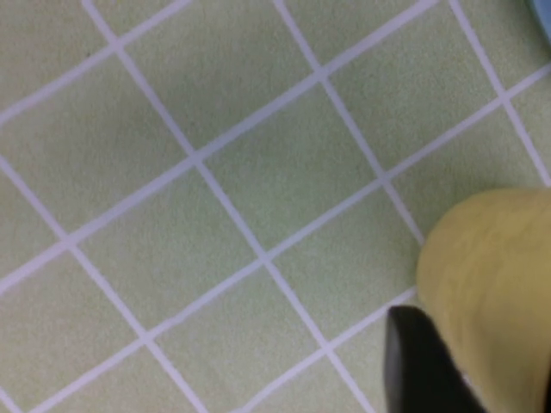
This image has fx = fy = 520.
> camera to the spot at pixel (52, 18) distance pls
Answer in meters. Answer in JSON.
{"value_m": 0.180}
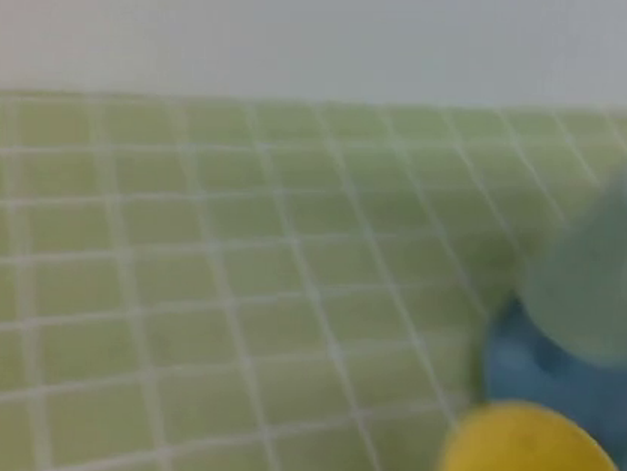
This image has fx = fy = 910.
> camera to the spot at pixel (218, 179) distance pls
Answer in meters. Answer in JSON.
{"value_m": 0.560}
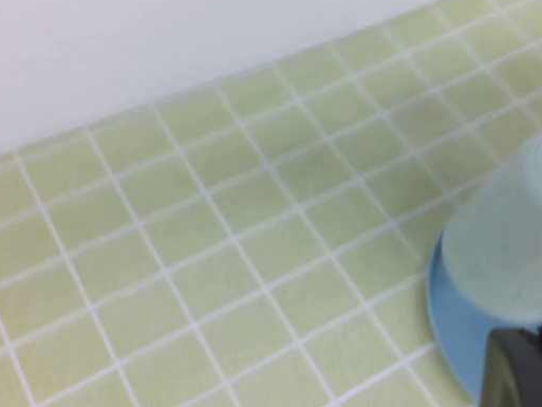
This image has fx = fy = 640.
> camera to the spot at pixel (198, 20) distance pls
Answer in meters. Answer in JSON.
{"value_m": 0.461}
